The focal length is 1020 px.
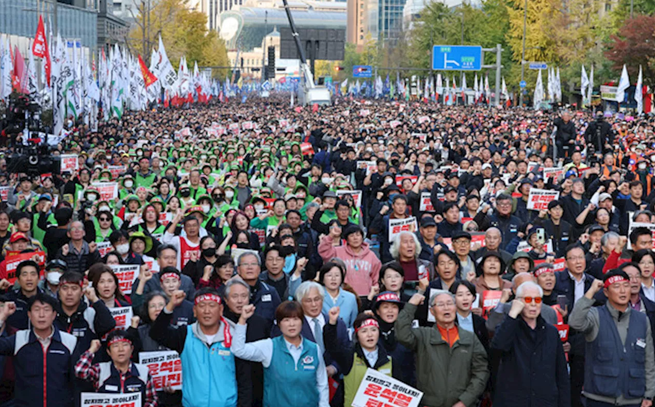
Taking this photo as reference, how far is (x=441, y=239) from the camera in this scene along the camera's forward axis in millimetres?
10445

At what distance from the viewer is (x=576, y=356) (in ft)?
24.8

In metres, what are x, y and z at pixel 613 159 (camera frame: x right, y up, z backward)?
(4.80, 0.73, -17.09)

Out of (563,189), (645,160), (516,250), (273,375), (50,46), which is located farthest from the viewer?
(50,46)

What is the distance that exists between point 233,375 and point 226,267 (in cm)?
217

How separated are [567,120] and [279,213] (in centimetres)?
1082

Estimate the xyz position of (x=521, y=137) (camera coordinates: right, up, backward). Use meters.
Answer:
(5.08, 1.73, -26.61)

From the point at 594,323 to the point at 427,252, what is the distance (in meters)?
3.23

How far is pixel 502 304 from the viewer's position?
7148 millimetres

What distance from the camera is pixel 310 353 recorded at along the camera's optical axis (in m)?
6.63

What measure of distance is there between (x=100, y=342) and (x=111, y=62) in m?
28.8

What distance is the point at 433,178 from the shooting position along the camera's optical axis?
14499 mm

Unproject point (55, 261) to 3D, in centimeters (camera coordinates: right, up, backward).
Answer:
(-240, -52, -897)

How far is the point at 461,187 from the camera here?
1567 cm

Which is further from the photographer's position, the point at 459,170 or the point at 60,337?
the point at 459,170

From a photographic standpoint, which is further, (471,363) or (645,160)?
(645,160)

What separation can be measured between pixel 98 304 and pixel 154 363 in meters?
0.76

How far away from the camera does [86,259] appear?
420 inches

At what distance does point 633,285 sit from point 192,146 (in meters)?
18.9

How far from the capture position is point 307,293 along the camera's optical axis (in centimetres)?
705

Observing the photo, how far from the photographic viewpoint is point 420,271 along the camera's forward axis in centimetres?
916

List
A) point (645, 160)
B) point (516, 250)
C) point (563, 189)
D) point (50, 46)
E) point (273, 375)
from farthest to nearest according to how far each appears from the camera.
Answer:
point (50, 46)
point (645, 160)
point (563, 189)
point (516, 250)
point (273, 375)

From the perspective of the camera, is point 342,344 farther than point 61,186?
No
